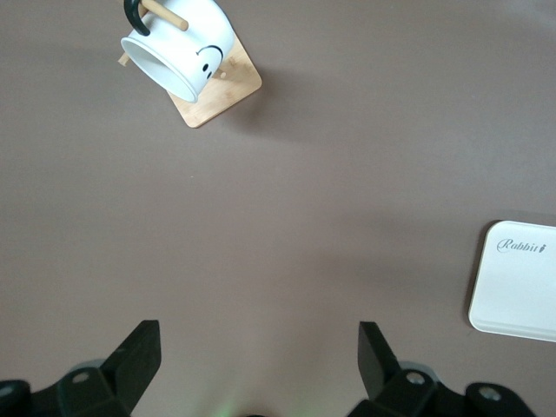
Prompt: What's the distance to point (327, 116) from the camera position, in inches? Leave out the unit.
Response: 24.3

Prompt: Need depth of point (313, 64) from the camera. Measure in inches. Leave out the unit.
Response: 23.8

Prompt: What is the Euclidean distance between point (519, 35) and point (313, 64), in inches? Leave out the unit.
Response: 14.1

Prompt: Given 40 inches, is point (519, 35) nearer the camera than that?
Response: Yes.

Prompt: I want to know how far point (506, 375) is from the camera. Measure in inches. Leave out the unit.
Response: 26.2

